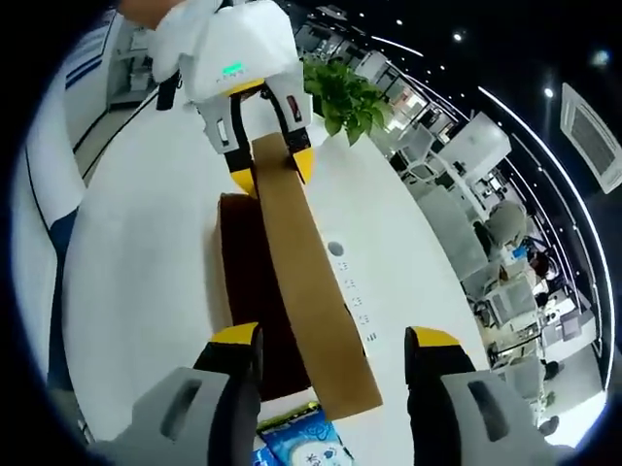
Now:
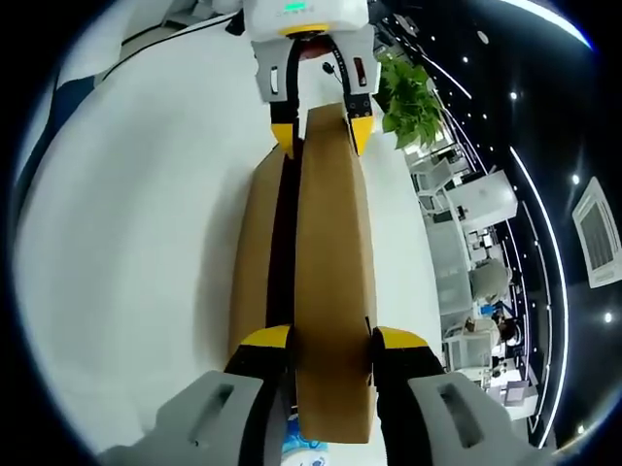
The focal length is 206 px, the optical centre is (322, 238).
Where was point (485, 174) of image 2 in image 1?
[467, 121]
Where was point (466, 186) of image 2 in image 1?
[454, 141]
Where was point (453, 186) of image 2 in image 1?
[442, 146]
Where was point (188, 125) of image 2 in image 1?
[156, 217]
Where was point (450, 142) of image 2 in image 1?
[423, 104]
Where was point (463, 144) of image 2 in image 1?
[436, 101]
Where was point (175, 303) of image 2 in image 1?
[190, 351]
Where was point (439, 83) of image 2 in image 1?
[389, 54]
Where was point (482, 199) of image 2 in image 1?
[474, 146]
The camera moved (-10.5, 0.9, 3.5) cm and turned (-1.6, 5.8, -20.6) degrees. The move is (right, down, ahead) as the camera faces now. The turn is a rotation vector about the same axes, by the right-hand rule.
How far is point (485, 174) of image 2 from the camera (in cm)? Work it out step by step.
In image 1: (467, 121)
Lens distortion: too large to triangulate
Depth by eye ≈ 405.5 cm
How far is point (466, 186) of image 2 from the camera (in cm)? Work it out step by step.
In image 1: (454, 141)
Lens distortion: too large to triangulate
Depth by eye ≈ 429.8 cm
